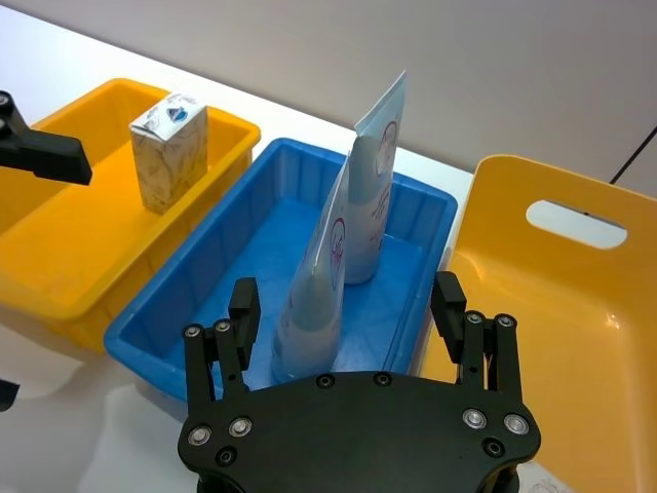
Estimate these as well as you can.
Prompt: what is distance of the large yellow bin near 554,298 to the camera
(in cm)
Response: roughly 38.0 cm

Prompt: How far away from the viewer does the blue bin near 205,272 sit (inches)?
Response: roughly 12.6 in

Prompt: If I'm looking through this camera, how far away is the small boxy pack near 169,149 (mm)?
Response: roughly 324 mm

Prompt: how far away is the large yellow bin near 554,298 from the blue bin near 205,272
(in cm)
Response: roughly 31.9 cm

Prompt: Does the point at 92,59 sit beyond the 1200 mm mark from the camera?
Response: no

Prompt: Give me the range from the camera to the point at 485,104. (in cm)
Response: roughly 43.3 cm

